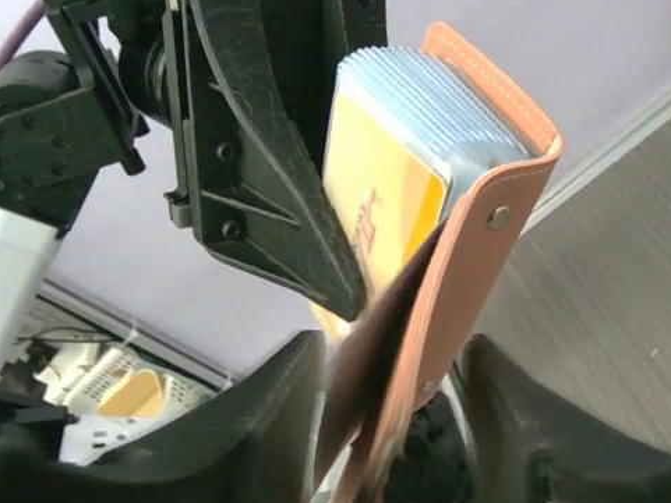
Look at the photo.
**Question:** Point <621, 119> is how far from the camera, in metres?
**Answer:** 0.683

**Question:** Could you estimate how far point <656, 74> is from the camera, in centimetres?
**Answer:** 65.3

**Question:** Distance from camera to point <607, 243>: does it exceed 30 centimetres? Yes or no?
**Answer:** yes

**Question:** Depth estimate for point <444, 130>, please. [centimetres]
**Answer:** 14.7

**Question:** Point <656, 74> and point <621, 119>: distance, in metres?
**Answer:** 0.060

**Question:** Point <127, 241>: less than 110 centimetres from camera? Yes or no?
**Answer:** yes

